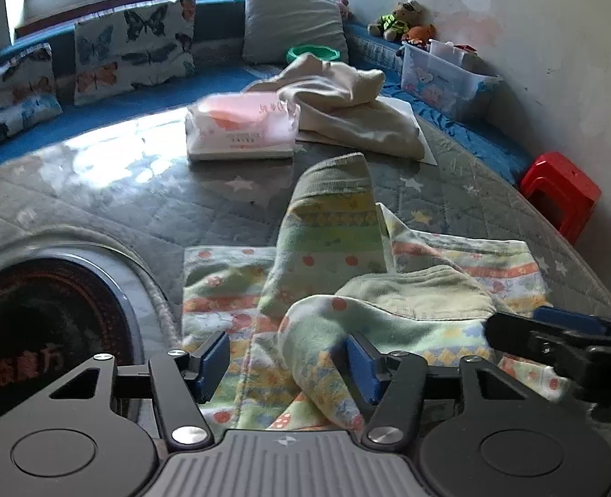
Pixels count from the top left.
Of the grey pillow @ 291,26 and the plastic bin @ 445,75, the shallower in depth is the plastic bin.
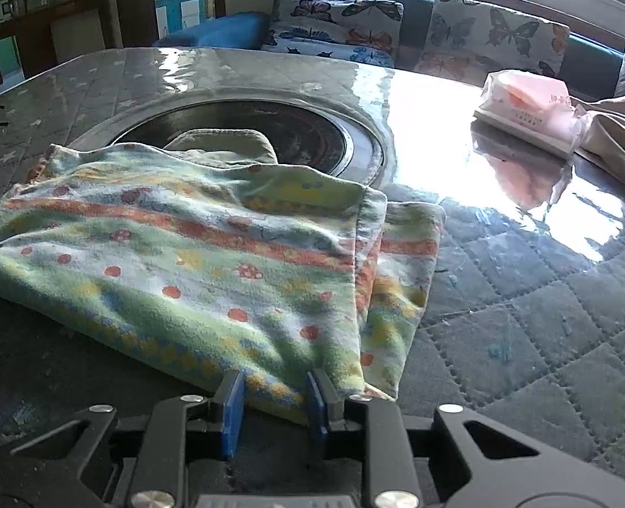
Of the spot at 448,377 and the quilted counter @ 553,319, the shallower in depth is the spot at 448,377.
